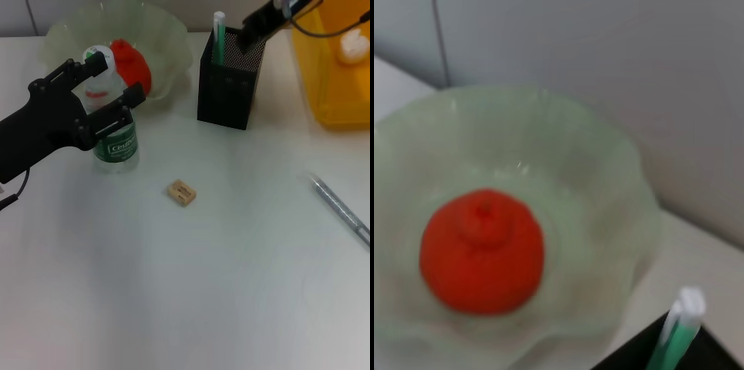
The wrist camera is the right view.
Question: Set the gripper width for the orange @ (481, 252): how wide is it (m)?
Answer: Just about 0.079 m.

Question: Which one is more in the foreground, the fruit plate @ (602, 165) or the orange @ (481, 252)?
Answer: The orange is nearer.

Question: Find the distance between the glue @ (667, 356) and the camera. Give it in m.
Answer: It's about 0.267 m away.

